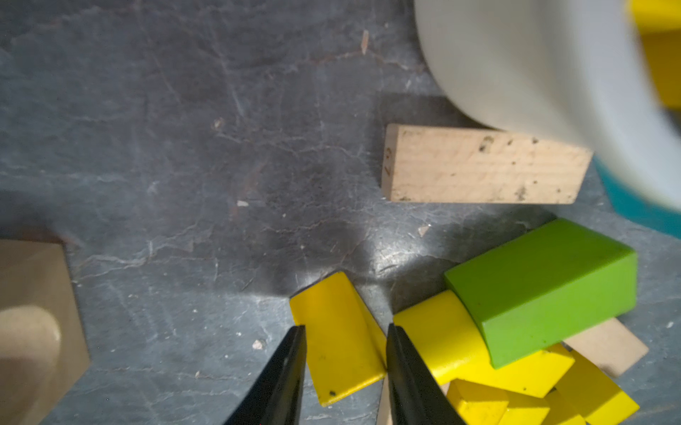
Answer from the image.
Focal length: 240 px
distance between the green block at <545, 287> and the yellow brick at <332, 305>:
0.081m
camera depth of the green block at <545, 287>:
0.088m
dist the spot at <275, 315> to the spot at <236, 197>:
0.054m
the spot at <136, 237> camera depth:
0.089m
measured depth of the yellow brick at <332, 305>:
0.099m
